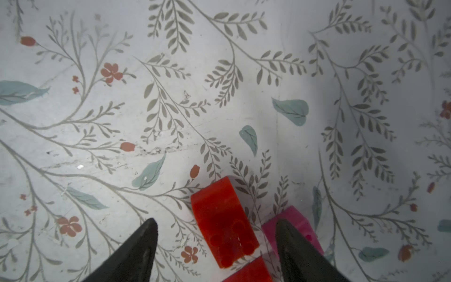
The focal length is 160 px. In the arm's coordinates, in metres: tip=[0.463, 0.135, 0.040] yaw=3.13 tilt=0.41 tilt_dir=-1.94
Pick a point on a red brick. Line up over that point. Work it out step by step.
Red brick: pixel (219, 207)
Spot straight below the gripper: (216, 216)
Gap right in the image ≈ 0.002 m
Gap up in the image ≈ 0.005 m
Image right, in the arm's axes = (cos(yaw), sin(yaw)) = (cos(3.13), sin(3.13)) = (-1.000, 0.012)
Image up, in the arm's axes = (-sin(yaw), cos(yaw)) = (-0.012, -1.000)
Move = gap right × image right + gap up × image up = 0.002 × (-1.000, 0.012) + 0.005 × (-0.012, -1.000) = (-0.002, -0.005) m
Target = tip + move = (0.463, 0.135) + (-0.002, -0.005) = (0.461, 0.130) m
Length of the move = √((-0.002)² + (-0.005)²) = 0.005 m
Already lined up (within 0.02 m)? 0.005 < 0.02, so yes
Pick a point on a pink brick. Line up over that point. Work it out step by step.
Pink brick: pixel (300, 219)
Spot straight below the gripper: (216, 216)
Gap right in the image ≈ 0.062 m
Gap up in the image ≈ -0.006 m
Image right, in the arm's axes = (cos(yaw), sin(yaw)) = (cos(3.13), sin(3.13)) = (-1.000, 0.012)
Image up, in the arm's axes = (-sin(yaw), cos(yaw)) = (-0.012, -1.000)
Move = gap right × image right + gap up × image up = 0.062 × (-1.000, 0.012) + (-0.006) × (-0.012, -1.000) = (-0.062, 0.007) m
Target = tip + move = (0.463, 0.135) + (-0.062, 0.007) = (0.401, 0.142) m
Length of the move = √((-0.062)² + 0.007²) = 0.062 m
Already lined up (within 0.02 m)? 0.062 ≥ 0.02, so no
